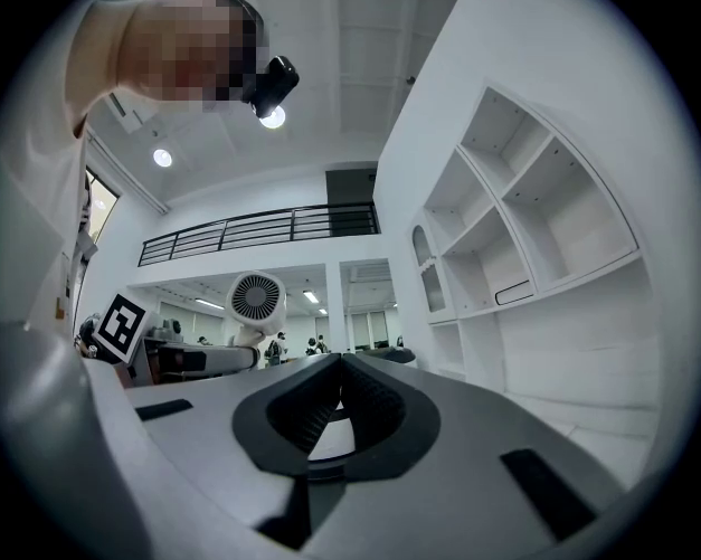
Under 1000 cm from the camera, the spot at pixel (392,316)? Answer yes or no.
yes
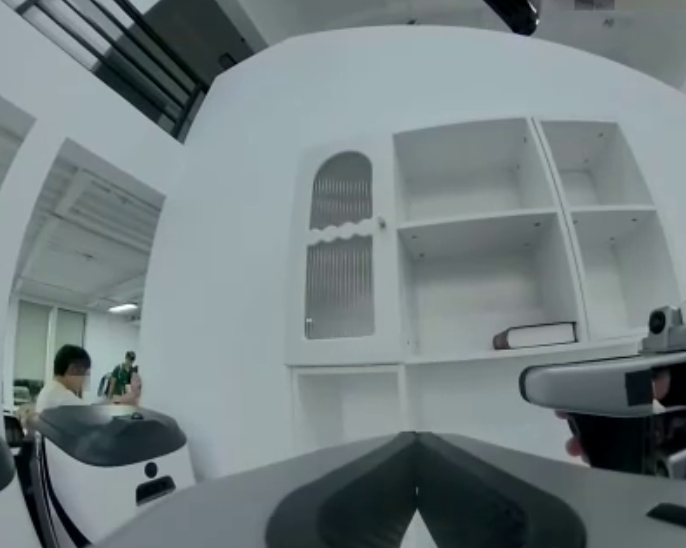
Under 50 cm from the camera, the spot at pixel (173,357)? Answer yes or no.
no
